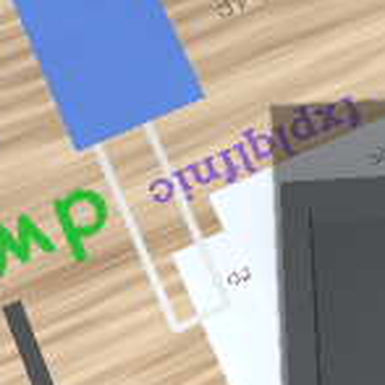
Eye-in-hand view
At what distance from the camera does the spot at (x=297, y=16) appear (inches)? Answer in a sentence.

I'd estimate 10.4 inches.

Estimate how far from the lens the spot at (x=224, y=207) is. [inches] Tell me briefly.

Depth: 9.9 inches.

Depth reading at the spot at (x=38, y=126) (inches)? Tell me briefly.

Around 10.6 inches.

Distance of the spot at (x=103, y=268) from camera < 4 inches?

No.

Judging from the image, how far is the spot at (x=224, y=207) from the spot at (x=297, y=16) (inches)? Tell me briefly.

2.5 inches or so.

